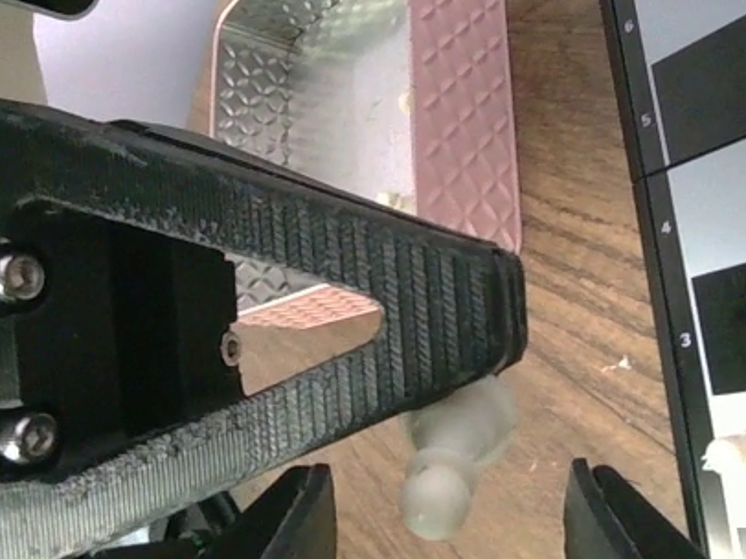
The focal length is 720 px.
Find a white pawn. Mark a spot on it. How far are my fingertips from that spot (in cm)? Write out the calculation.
Where the fingertips would meet: pixel (449, 507), depth ≈ 9.5 cm
White pawn: pixel (460, 433), depth ≈ 8.9 cm
Ahead = object depth − fingertip depth = 8.9 − 9.5 = -0.6 cm
Right of the fingertips ≈ 0.1 cm
Down from the fingertips ≈ -1.1 cm
Straight-line distance = √(ahead² + right² + down²) = √((-0.6)² + 0.1² + (-1.1)²) = 1.3 cm
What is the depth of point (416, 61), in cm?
24.8
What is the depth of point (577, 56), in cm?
25.6
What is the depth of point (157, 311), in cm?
11.9
